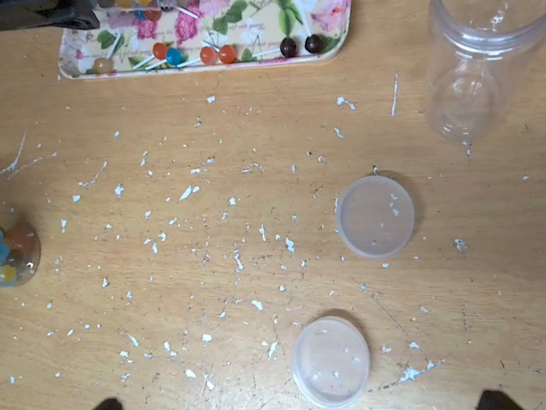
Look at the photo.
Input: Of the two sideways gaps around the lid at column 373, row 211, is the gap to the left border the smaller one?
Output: no
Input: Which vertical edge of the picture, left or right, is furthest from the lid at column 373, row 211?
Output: left
